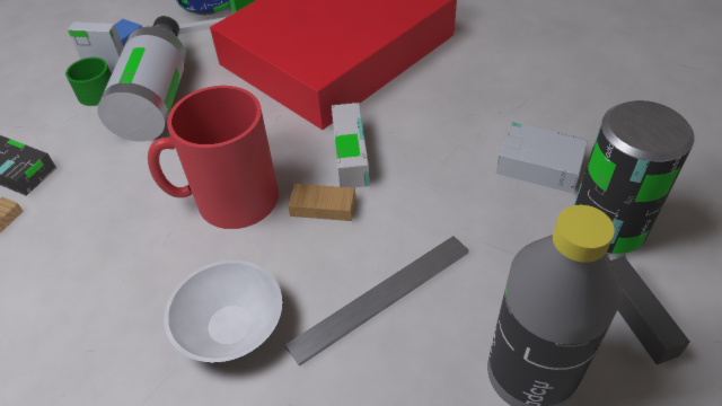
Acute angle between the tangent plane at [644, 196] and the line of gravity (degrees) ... 0
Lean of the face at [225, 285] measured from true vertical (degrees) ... 46
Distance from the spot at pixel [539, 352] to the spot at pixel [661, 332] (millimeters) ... 135
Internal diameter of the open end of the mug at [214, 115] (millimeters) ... 71
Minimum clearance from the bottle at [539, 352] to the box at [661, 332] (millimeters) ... 56
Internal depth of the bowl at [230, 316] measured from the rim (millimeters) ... 26
